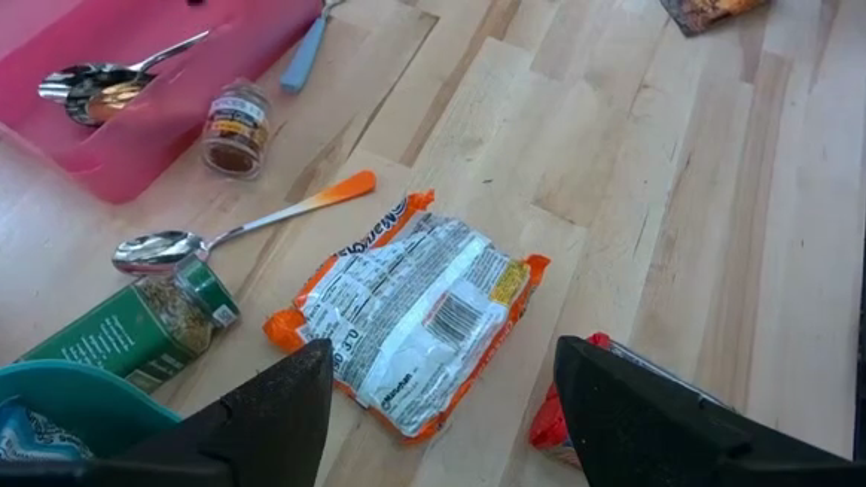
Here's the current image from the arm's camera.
(1) find the forward offset of the noodle packet @ (406, 304) from the fingertips along the gripper's axis
Solution: About 14.4 centimeters
(2) What lateral correction lines the TCP up with the noodle packet @ (406, 304)?
Solution: Left: 0.9 centimeters
